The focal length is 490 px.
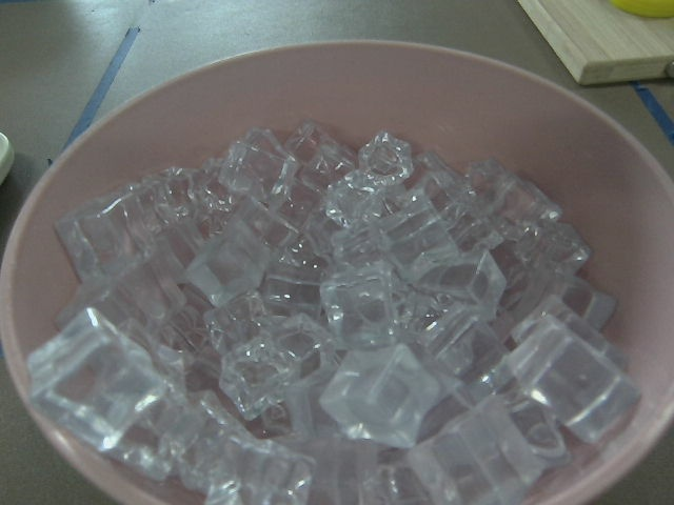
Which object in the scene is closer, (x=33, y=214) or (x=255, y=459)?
(x=255, y=459)

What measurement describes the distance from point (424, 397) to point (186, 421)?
0.058 metres

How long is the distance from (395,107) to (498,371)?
13.3 centimetres

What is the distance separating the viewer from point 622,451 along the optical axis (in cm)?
10.9

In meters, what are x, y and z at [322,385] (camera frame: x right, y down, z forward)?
(-0.004, 0.037, 0.138)

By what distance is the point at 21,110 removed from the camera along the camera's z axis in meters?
0.365

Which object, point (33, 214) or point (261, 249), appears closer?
point (33, 214)

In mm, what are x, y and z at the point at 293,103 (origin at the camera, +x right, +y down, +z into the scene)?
(-20, -68, 220)

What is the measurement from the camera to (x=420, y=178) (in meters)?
0.213

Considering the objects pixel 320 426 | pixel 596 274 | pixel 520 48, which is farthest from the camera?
pixel 520 48

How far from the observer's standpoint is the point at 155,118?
0.640 feet

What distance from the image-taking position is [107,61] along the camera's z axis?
0.406 m

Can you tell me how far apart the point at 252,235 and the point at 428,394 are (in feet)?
0.333

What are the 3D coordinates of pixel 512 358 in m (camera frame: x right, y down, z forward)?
(0.045, 0.026, 0.125)

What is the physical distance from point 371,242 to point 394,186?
0.103ft

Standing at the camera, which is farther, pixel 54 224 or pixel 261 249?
pixel 261 249

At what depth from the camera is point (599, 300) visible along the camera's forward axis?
0.165 meters

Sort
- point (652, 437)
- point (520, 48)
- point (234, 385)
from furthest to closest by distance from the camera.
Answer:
point (520, 48), point (234, 385), point (652, 437)

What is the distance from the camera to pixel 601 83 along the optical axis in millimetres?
350

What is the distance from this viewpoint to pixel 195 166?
21.3cm

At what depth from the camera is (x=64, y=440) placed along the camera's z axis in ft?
0.346

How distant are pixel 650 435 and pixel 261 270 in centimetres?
12.6

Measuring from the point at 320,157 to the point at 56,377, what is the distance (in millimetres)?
142
